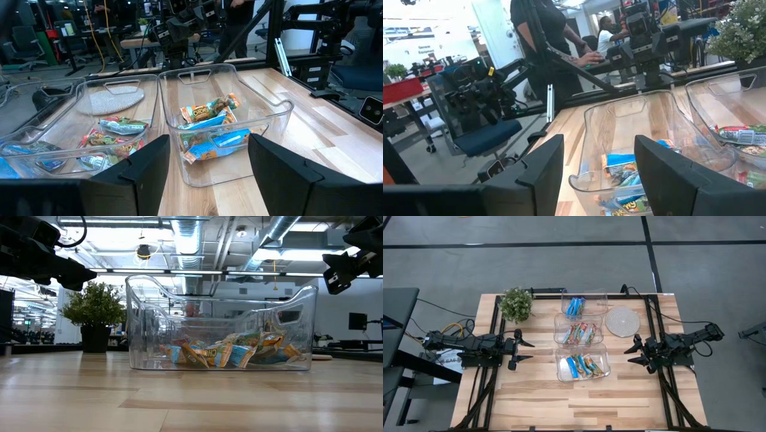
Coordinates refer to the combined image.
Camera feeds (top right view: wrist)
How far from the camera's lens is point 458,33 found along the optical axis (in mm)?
4058

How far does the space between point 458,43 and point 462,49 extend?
118mm

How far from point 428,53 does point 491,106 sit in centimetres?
403.8

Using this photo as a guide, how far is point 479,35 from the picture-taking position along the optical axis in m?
4.126

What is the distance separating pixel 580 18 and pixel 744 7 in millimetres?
4401

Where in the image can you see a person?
(557, 26)

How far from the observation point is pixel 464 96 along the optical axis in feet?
2.425

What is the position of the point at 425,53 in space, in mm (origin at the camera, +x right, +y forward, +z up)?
(-2751, 3875, 998)

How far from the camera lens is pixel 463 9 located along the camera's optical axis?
3.965m

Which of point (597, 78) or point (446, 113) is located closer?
point (597, 78)

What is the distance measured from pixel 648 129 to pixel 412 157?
368.8cm

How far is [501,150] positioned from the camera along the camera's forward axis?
1.847m

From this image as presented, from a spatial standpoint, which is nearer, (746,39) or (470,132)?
(746,39)

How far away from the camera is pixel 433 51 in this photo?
3.930m

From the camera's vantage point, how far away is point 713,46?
1.736 feet

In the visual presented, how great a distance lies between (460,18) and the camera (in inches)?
157.96

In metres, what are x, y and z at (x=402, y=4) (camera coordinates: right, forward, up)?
(-2.970, 3.631, 1.786)

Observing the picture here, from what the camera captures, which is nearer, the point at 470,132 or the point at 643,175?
the point at 643,175
